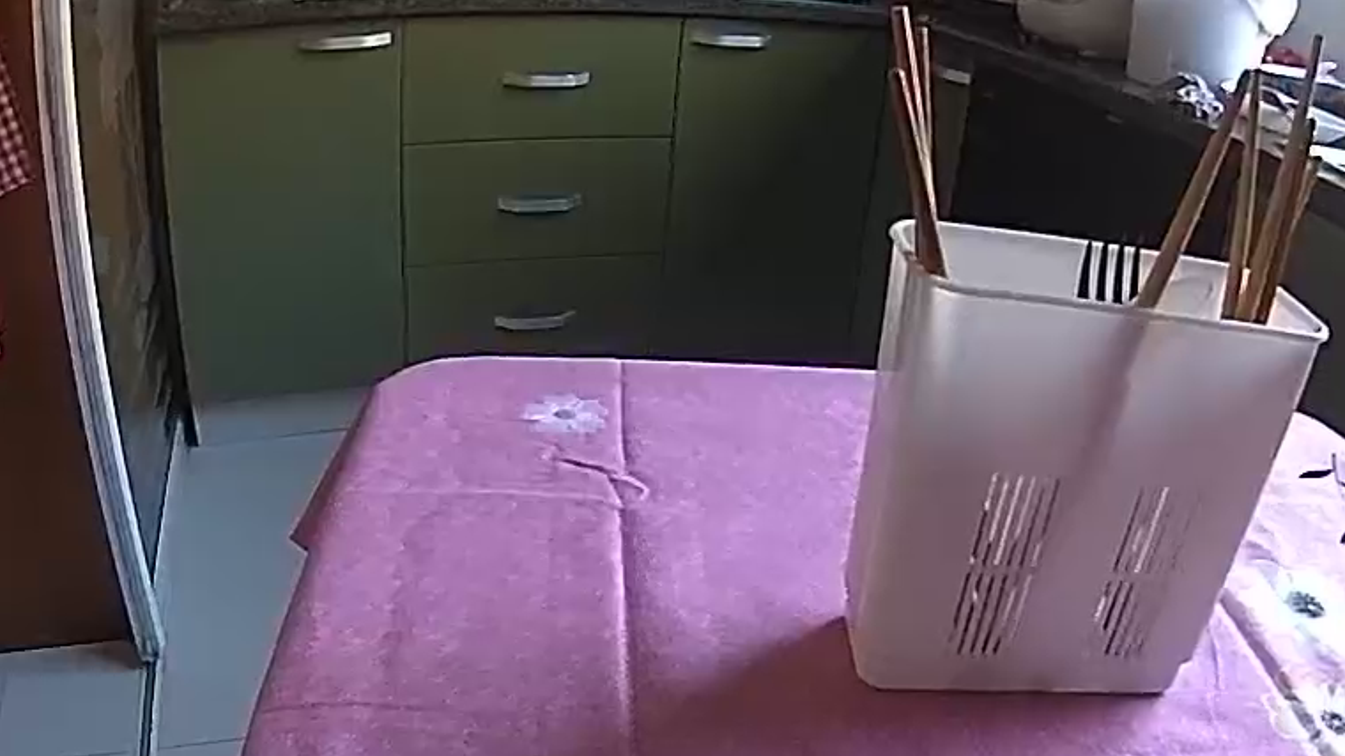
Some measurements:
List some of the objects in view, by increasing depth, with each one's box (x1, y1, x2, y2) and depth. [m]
white plastic bucket: [846, 223, 1327, 694], 0.340 m
black fork: [1076, 241, 1149, 305], 0.357 m

